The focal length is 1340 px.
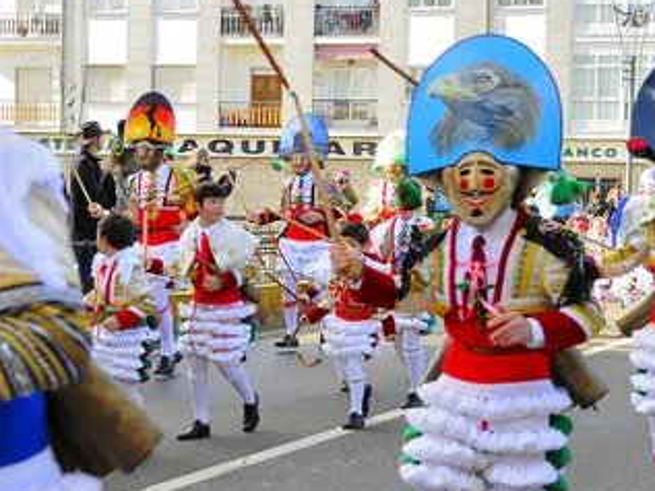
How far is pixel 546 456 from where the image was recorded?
17.2 feet

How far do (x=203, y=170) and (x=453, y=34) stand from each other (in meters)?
33.5

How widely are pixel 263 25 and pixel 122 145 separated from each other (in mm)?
34323

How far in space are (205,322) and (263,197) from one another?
126ft

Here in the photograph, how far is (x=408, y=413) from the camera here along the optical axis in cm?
548

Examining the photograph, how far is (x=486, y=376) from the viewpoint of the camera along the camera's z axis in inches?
206

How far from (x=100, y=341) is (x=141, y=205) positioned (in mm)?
4635

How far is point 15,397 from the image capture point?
9.24ft

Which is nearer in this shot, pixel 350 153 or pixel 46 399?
pixel 46 399

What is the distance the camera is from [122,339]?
9.48m

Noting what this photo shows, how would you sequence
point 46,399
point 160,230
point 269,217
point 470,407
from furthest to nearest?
point 160,230 → point 269,217 → point 470,407 → point 46,399

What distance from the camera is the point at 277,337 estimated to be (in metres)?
16.7

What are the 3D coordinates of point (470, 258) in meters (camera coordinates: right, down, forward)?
(0.57, 0.05, 5.37)

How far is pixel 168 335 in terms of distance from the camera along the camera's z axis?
13.7m

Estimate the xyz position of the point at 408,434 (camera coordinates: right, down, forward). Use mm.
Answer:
(331, 775, 5488)

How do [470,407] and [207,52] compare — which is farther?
[207,52]

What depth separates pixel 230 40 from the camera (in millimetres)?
48599

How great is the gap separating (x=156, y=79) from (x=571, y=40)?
1516 centimetres

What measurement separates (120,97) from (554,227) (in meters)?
45.7

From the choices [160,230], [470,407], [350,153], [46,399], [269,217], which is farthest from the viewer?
[350,153]

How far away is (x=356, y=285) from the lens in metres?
5.45

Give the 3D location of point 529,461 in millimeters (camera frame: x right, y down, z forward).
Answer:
(782, 834, 5148)
